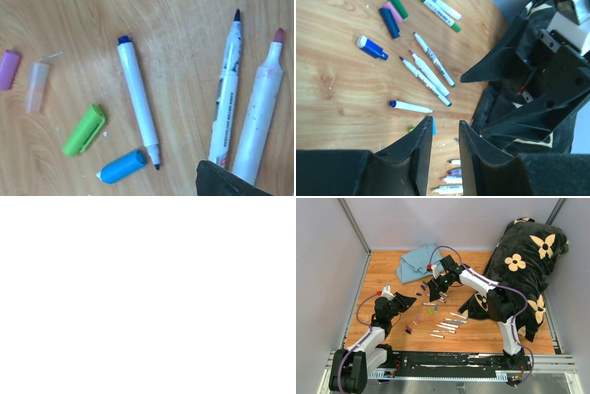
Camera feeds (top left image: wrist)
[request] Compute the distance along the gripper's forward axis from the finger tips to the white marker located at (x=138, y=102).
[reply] 7 centimetres.
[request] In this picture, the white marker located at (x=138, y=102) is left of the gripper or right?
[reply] Right.
